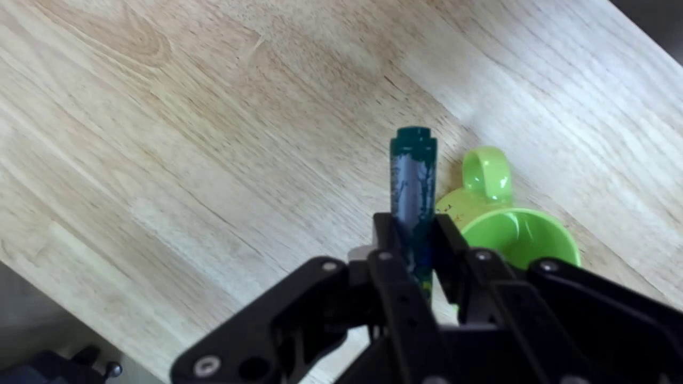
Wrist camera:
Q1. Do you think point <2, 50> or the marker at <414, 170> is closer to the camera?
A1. The marker at <414, 170> is nearer.

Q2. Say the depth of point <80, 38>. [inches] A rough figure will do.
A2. Point <80, 38> sits about 13 inches away.

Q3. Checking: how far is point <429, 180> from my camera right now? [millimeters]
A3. It's about 156 millimeters away.

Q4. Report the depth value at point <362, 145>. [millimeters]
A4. Depth: 334 millimeters.

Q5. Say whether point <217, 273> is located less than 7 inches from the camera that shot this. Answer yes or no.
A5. No

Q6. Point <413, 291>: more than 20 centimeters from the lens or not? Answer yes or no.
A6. No

